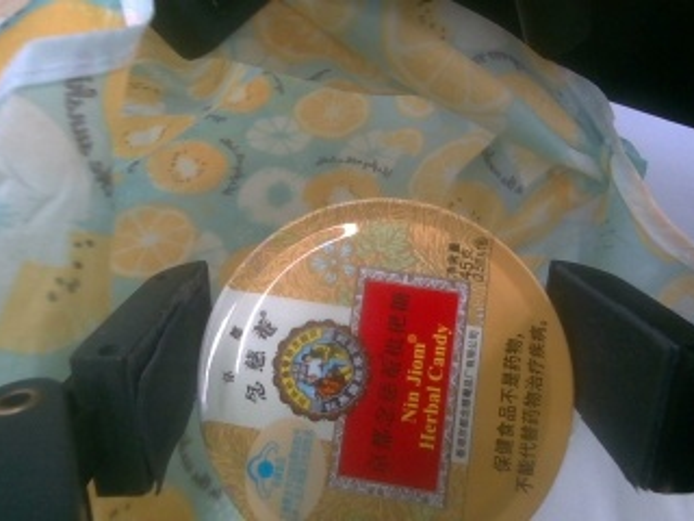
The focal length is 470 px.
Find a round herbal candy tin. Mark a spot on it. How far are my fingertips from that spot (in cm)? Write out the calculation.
Where the fingertips would meet: at (372, 292), depth ≈ 11.4 cm
Round herbal candy tin: at (378, 365), depth ≈ 7.4 cm
Forward = object depth - fingertip depth = 7.4 - 11.4 = -4.0 cm
Right of the fingertips ≈ -0.2 cm
Down from the fingertips ≈ 0.9 cm
Distance = √(forward² + right² + down²) = √((-4.0)² + (-0.2)² + 0.9²) = 4.1 cm
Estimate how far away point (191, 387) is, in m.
0.08
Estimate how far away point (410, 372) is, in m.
0.07
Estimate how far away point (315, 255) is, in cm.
7.8
